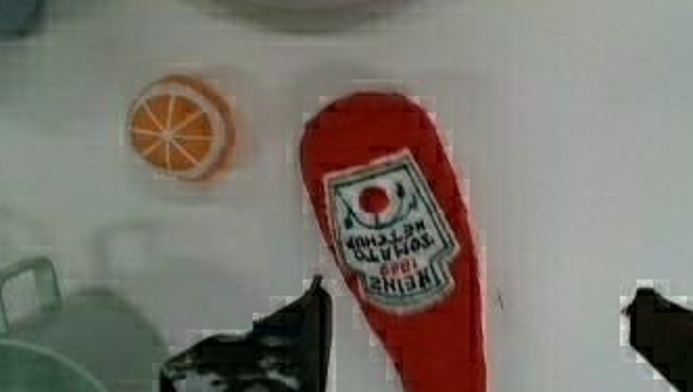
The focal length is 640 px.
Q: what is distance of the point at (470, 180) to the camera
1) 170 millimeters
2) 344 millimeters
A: 2
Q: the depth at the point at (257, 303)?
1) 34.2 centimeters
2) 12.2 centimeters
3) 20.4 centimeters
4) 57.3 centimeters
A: 1
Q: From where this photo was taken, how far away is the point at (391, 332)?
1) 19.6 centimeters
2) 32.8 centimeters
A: 2
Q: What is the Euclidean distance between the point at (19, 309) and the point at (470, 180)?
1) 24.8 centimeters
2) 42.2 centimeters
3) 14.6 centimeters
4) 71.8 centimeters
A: 1
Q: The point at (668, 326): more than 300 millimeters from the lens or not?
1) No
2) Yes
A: 1
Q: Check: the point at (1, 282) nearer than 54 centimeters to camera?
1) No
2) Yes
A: 2
